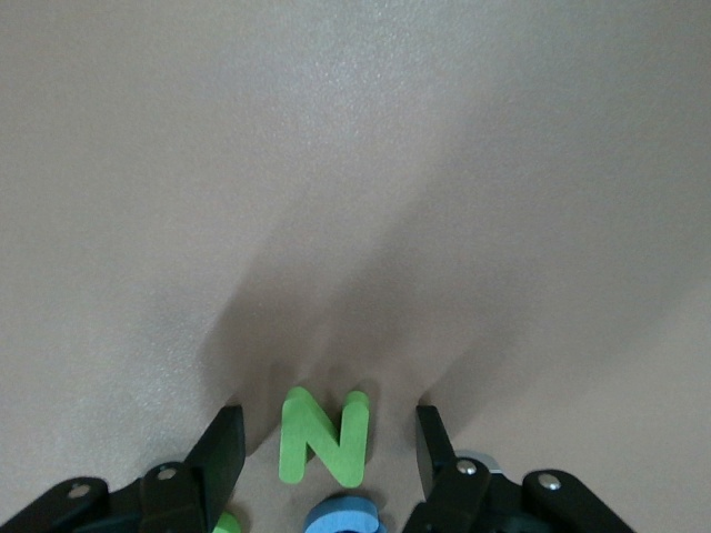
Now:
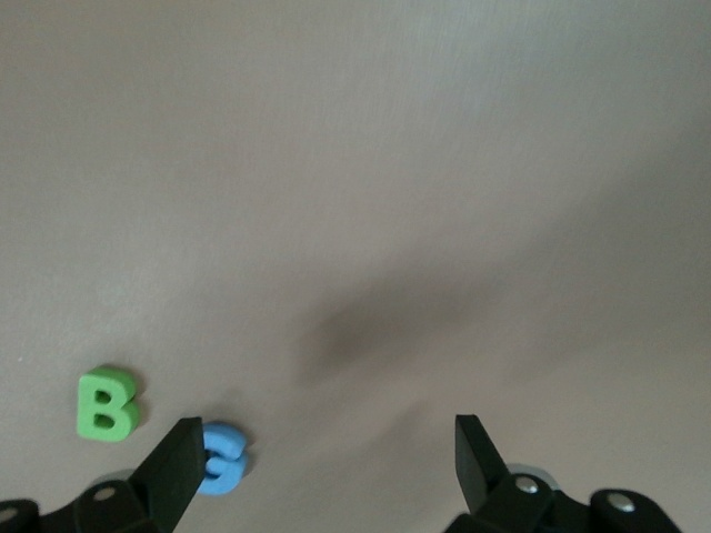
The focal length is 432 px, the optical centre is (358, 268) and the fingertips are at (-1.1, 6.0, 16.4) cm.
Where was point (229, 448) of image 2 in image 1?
[362, 522]
